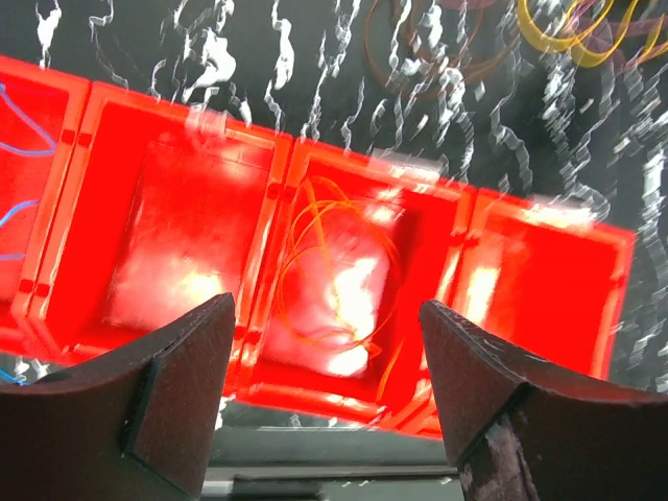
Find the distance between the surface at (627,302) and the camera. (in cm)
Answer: 36.3 cm
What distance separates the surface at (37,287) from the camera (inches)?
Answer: 8.8 in
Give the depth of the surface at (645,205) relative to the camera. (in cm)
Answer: 36.6 cm
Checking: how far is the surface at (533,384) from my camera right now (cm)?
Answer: 7.3 cm
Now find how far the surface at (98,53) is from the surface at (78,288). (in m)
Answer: 0.184 m
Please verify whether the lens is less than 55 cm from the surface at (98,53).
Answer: Yes
